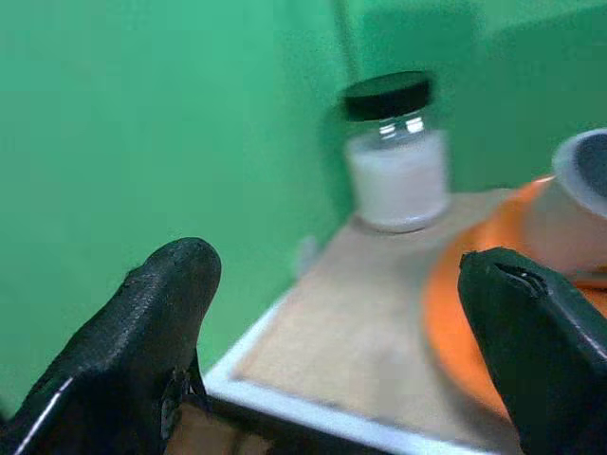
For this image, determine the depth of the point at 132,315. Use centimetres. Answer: ~6.5 centimetres
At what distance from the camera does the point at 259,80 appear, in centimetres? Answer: ~34.6 centimetres
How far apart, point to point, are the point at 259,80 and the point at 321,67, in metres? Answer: ~0.099 metres
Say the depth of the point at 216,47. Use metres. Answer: ~0.309 metres
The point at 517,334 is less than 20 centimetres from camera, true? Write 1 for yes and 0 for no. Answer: 1
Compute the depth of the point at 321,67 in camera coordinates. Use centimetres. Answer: ~41.5 centimetres
